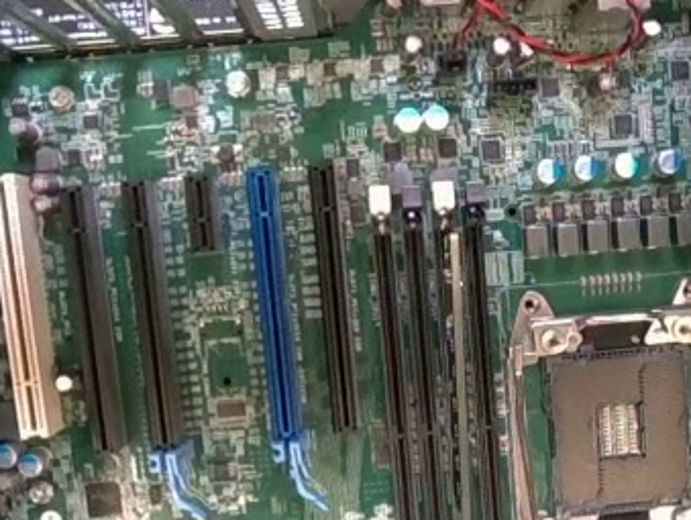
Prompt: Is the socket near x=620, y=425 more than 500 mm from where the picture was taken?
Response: no

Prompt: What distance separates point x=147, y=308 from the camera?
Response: 272 mm

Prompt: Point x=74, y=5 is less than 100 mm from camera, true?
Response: no

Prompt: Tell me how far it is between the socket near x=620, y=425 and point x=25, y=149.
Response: 226 mm

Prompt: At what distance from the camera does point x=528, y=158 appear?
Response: 277 mm

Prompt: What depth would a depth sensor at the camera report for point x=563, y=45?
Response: 276 mm

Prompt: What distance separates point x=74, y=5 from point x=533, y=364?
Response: 182 mm

